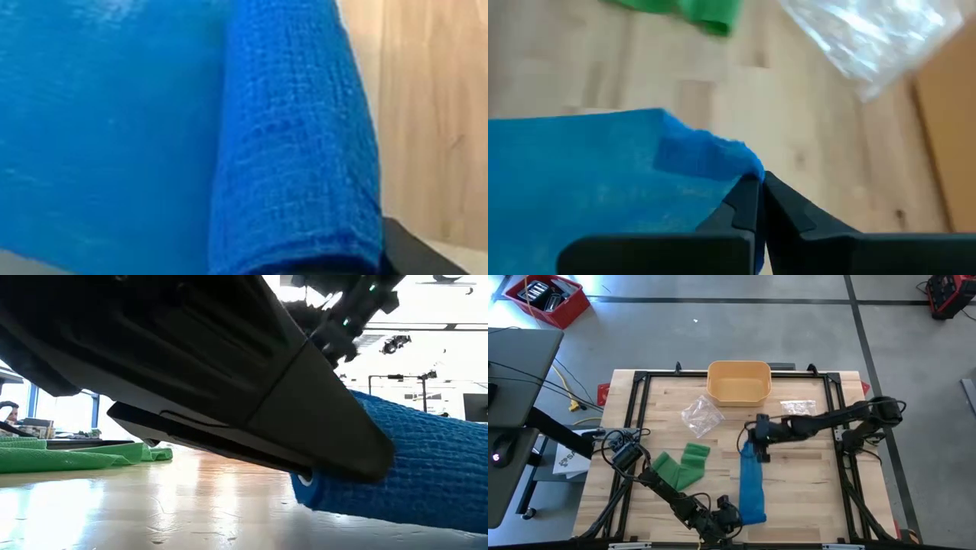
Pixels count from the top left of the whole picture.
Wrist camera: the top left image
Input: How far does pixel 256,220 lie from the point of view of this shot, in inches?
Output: 3.7 in.
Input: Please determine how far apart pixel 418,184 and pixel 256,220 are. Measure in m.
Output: Best guess: 0.071 m.
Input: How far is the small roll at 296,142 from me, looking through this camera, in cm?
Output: The camera is 10.1 cm from the small roll at 296,142.
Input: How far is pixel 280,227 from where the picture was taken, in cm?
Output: That's 9.0 cm.
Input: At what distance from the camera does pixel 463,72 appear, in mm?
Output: It's 174 mm away.
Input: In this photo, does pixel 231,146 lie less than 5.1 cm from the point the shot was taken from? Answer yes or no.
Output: No.
